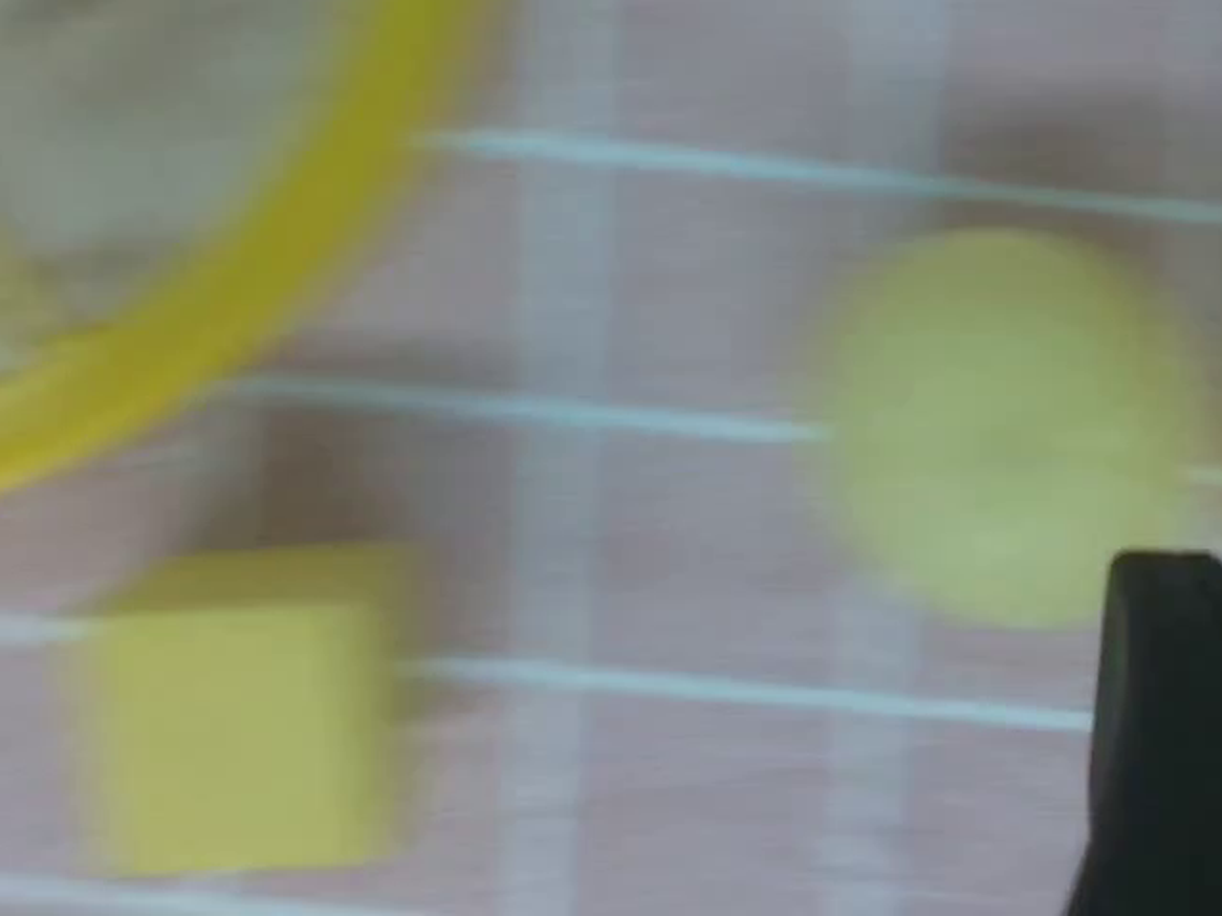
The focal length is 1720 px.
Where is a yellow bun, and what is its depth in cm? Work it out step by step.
Location: (1014, 406)
Opposite edges: (819, 393), (1189, 460)
Size in pixels = sqrt((1189 - 819)^2 + (460 - 393)^2) = 376 px
True size ≈ 5.4 cm
Distance = focal length * true size / size in pixels = 1720 * 5.4 / 376 = 24.7 cm
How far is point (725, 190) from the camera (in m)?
0.256
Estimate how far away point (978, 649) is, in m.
0.259
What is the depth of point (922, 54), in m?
0.256
